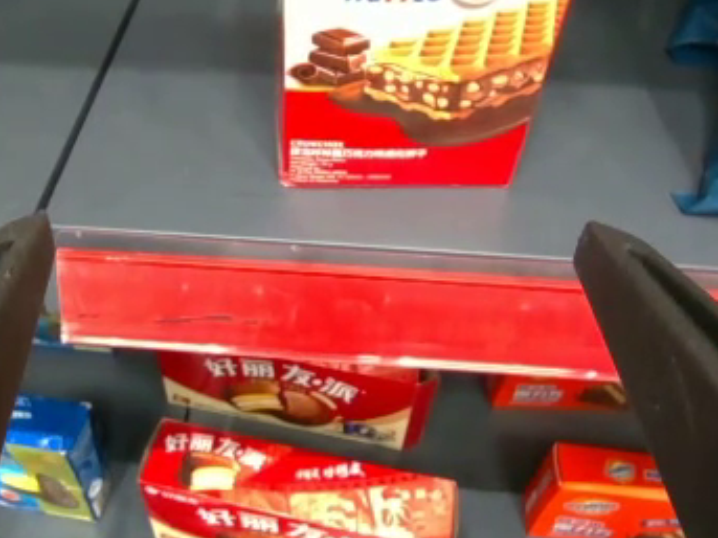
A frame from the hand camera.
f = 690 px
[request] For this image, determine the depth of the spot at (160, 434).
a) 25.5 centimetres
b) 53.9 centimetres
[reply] b) 53.9 centimetres
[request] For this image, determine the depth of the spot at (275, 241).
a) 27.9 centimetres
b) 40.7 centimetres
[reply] a) 27.9 centimetres
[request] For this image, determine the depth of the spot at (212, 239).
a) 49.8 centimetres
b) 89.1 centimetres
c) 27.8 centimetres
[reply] c) 27.8 centimetres
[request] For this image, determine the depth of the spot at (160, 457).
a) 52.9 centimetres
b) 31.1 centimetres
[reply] a) 52.9 centimetres
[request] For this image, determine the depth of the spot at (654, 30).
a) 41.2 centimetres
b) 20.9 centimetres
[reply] a) 41.2 centimetres
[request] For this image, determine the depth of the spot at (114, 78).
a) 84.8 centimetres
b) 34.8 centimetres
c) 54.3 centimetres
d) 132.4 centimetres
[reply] b) 34.8 centimetres
